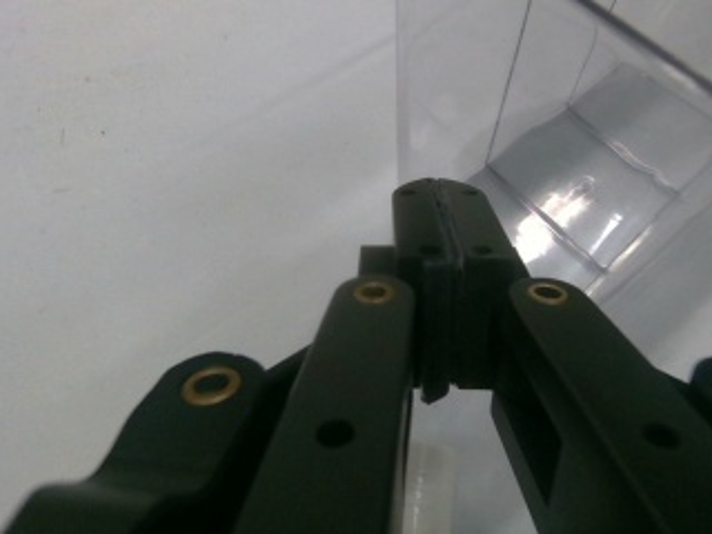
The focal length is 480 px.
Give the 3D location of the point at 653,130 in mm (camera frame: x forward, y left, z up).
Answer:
(165, -108, 50)

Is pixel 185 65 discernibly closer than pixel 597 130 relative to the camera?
No

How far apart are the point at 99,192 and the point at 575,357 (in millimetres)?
161

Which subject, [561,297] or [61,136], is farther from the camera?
[61,136]

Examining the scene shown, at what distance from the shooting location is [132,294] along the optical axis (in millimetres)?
152

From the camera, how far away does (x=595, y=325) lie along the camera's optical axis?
0.232 ft

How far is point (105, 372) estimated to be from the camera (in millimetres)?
142

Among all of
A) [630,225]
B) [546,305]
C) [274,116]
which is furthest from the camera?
[274,116]

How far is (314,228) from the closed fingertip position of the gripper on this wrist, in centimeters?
5.9

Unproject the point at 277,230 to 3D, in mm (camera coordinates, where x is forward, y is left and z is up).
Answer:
(159, 25, 12)

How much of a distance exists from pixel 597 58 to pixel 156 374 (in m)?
0.193

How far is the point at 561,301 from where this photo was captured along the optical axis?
0.077 meters

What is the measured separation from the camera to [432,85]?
18.2 cm

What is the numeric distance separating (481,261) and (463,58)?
0.428ft

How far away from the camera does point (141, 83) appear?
19.2 cm

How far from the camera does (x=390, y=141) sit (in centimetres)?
17.2

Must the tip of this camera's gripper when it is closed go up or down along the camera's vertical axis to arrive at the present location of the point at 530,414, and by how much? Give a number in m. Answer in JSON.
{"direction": "down", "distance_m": 0.029}

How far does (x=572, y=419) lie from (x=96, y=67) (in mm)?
211

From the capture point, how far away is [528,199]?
0.514 ft

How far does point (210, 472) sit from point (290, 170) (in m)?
0.128

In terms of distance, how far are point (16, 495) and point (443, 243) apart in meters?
0.125

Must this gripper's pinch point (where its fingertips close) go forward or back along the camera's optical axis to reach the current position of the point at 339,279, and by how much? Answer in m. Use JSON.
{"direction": "forward", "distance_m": 0.043}

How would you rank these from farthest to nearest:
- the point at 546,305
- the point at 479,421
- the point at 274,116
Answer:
1. the point at 274,116
2. the point at 479,421
3. the point at 546,305

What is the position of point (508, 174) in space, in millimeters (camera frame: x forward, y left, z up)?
(162, -52, 32)

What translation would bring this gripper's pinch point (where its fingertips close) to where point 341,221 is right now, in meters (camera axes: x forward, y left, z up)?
(0.052, 0.019, 0.010)

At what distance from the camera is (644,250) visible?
146mm

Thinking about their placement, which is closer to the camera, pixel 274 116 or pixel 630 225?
pixel 630 225
